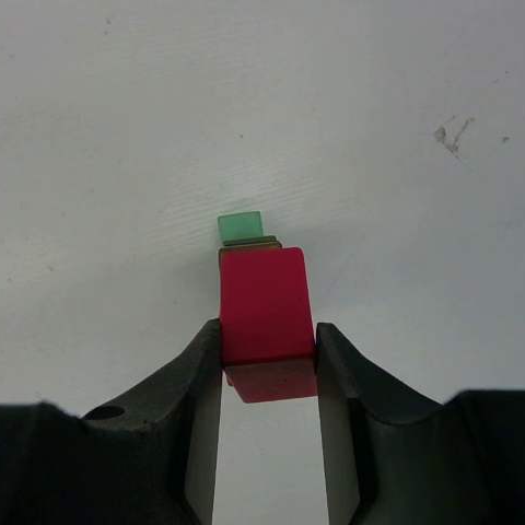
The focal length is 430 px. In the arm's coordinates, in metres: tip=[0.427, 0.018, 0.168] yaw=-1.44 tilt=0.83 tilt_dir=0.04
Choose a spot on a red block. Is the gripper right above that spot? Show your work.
Red block: pixel (266, 295)
Going straight down, the gripper lands at: (273, 321)
Error right in the picture ≈ -0.003 m
Error up in the picture ≈ 0.009 m
Picture right, in the arm's axes = (cos(yaw), sin(yaw)) = (cos(-1.44), sin(-1.44)) = (0.130, -0.991)
Picture up, in the arm's axes = (-sin(yaw), cos(yaw)) = (0.991, 0.130)
Move = error right · picture right + error up · picture up = -0.003 · (0.130, -0.991) + 0.009 · (0.991, 0.130) = (0.009, 0.004) m
Goal = tip + move = (0.427, 0.018) + (0.009, 0.004) = (0.436, 0.022) m
Length of the move = √(0.009² + 0.004²) = 0.010 m
Lined up (within 0.02 m)? 0.010 < 0.02, so yes
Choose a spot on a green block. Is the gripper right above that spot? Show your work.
Green block: pixel (241, 226)
Going straight down, the gripper lands at: (273, 321)
Error right in the picture ≈ -0.010 m
Error up in the picture ≈ 0.040 m
Picture right, in the arm's axes = (cos(yaw), sin(yaw)) = (cos(-1.44), sin(-1.44)) = (0.130, -0.991)
Picture up, in the arm's axes = (-sin(yaw), cos(yaw)) = (0.991, 0.130)
Move = error right · picture right + error up · picture up = -0.010 · (0.130, -0.991) + 0.040 · (0.991, 0.130) = (0.038, 0.015) m
Goal = tip + move = (0.427, 0.018) + (0.038, 0.015) = (0.465, 0.033) m
Length of the move = √(0.038² + 0.015²) = 0.041 m
Lined up (within 0.02 m)? 0.041 ≥ 0.02, so no
